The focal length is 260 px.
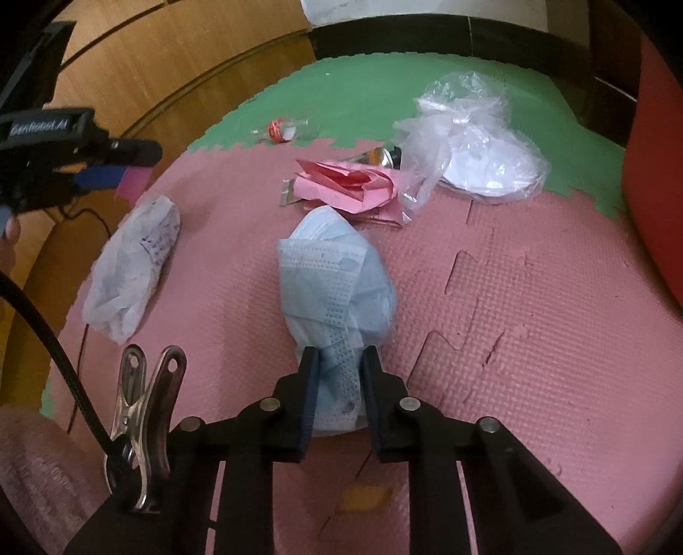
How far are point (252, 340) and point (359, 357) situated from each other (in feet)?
0.272

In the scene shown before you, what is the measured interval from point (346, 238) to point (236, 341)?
0.102 meters

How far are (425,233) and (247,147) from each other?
11.52 inches

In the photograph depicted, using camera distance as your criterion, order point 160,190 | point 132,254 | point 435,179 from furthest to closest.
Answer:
point 160,190, point 132,254, point 435,179

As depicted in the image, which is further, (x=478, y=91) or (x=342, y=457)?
(x=478, y=91)

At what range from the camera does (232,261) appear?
0.205 meters

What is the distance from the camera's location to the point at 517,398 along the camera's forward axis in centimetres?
10.6

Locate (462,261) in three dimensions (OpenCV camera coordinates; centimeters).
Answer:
(7.6, -1.6, 15.4)

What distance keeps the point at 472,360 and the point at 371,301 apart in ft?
0.209

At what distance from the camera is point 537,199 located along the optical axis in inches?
6.33

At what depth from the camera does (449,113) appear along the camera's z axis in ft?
0.544

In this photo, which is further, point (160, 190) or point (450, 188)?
point (160, 190)

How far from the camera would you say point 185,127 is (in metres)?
0.405

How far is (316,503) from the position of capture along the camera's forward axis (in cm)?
10.5

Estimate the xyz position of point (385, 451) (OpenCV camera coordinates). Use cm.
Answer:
(1.2, 4.7, 6.3)

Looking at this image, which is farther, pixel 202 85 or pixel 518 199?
pixel 202 85

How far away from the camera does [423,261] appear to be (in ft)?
0.526

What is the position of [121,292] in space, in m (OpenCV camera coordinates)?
(-0.215, 0.006, 0.189)

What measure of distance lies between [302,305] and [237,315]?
0.075 metres

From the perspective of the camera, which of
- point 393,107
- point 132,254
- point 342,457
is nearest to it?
point 342,457

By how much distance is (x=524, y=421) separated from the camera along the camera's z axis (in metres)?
0.098

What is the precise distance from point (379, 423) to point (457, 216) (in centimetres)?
15.3

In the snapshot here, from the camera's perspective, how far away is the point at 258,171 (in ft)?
0.882
